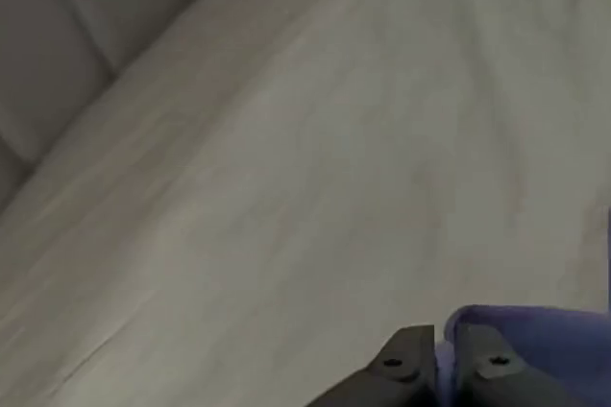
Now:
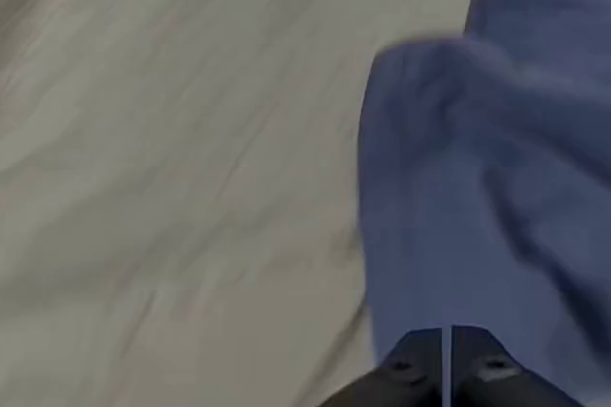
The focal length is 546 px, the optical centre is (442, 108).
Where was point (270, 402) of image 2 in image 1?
out of view
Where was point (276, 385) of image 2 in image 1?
out of view
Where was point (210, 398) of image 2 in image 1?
out of view
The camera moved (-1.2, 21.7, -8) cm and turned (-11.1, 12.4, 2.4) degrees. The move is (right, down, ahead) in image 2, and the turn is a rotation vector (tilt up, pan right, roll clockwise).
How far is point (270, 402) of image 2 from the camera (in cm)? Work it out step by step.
Match in image 1: out of view, so can't triangulate
Depth by eye ≈ 16.5 cm
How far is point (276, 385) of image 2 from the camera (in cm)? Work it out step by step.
Match in image 1: out of view, so can't triangulate
Depth by eye ≈ 16.9 cm
